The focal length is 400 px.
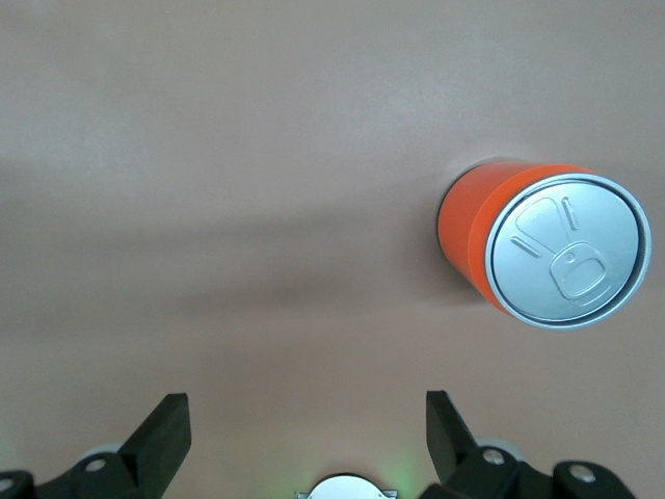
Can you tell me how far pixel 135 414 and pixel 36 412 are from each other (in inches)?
7.36

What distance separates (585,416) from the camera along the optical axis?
67.0cm

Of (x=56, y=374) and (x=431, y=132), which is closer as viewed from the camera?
(x=431, y=132)

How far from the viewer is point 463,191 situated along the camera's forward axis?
0.53 metres

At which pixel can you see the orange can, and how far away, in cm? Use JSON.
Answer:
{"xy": [546, 251], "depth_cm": 40.5}

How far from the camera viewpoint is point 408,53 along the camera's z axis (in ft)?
1.82

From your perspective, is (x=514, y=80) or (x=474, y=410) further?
(x=474, y=410)

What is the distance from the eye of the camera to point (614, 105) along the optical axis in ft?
1.83

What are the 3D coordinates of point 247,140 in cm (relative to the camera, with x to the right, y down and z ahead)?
(-13.0, -16.4, 59.6)

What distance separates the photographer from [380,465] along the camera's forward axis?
715 mm

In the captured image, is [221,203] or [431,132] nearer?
[431,132]

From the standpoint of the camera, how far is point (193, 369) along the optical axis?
691 mm

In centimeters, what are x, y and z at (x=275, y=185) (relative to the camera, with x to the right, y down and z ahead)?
(-9.0, -9.9, 60.9)

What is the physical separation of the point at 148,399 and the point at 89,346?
0.448ft

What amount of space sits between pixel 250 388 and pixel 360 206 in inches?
14.37

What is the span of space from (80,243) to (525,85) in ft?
2.36

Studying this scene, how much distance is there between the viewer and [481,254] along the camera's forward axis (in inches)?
16.49

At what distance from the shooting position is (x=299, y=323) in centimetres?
66.0
